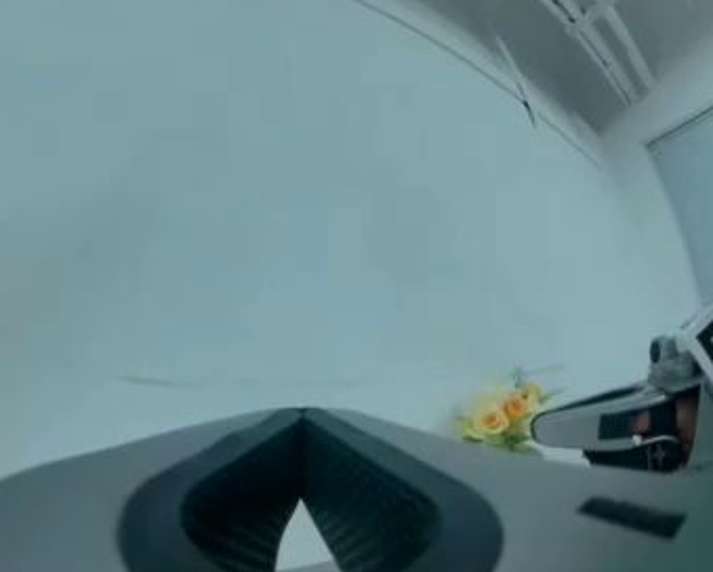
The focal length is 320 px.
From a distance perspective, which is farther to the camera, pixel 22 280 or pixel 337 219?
pixel 337 219

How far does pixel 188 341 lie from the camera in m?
0.34

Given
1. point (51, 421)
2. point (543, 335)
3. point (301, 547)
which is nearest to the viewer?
point (51, 421)

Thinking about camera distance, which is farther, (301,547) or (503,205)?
(503,205)

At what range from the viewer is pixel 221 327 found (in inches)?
14.29

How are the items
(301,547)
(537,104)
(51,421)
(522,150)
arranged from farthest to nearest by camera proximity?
1. (537,104)
2. (522,150)
3. (301,547)
4. (51,421)

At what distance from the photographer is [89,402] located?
0.858ft

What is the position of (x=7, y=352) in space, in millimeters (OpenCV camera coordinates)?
(-367, 84, 216)

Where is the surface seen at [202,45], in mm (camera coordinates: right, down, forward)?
(-259, -431, 427)

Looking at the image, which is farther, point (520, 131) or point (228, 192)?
point (520, 131)

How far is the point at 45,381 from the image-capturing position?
0.778 ft

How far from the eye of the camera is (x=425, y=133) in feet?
2.27

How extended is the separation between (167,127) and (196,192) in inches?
4.62

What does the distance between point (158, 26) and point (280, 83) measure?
0.26 m

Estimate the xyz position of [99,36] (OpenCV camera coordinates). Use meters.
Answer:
(-0.409, -0.414, 0.322)

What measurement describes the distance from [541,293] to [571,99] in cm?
204.6

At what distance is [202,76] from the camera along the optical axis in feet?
1.36

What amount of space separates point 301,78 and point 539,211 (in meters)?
0.78

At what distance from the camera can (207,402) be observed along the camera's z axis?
0.34 metres

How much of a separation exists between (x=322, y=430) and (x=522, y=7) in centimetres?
251.8

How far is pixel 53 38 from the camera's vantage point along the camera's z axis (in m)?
0.28

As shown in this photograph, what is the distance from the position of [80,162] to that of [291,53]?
45.8 centimetres

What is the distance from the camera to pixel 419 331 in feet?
1.76
